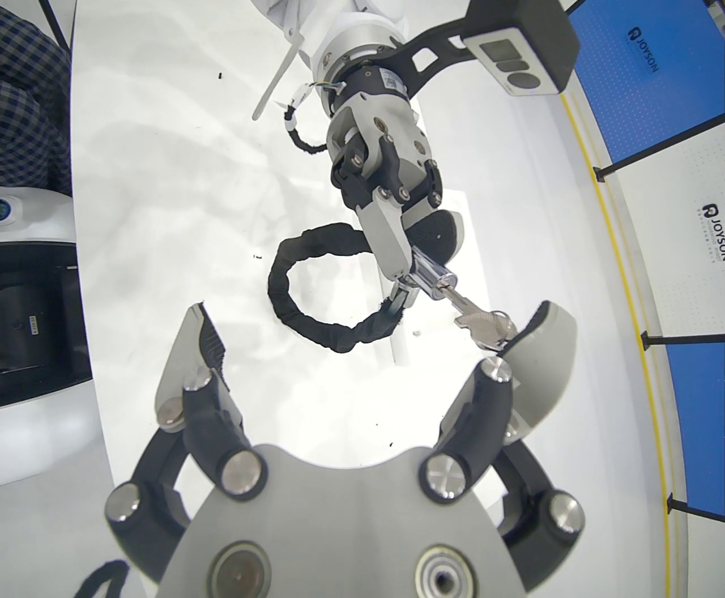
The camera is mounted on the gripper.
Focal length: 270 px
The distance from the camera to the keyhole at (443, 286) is 15.4 cm.
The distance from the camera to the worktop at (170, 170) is 36.2 cm.
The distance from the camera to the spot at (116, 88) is 34.4 cm.
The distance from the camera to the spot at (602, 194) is 221.8 cm.
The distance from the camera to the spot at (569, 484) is 142.7 cm.
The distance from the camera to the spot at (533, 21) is 11.3 cm.
